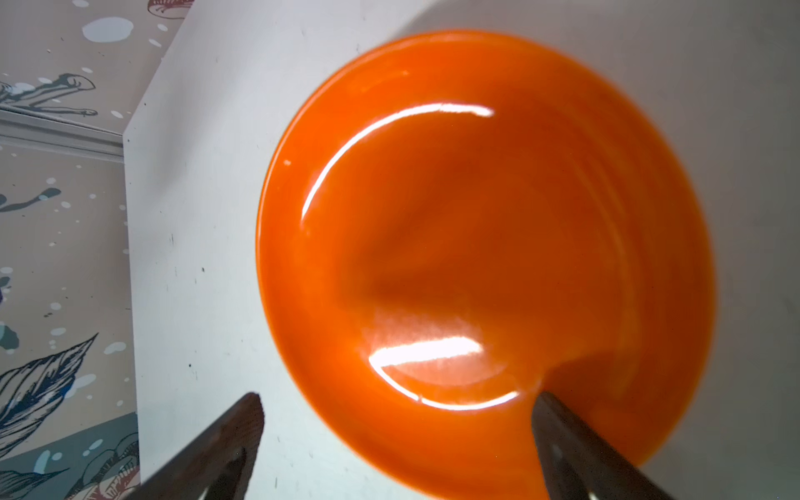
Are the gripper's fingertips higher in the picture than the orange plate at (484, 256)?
no
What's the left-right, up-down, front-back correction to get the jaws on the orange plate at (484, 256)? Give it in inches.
right: 1.3 inches; up: 1.5 inches; forward: 1.1 inches
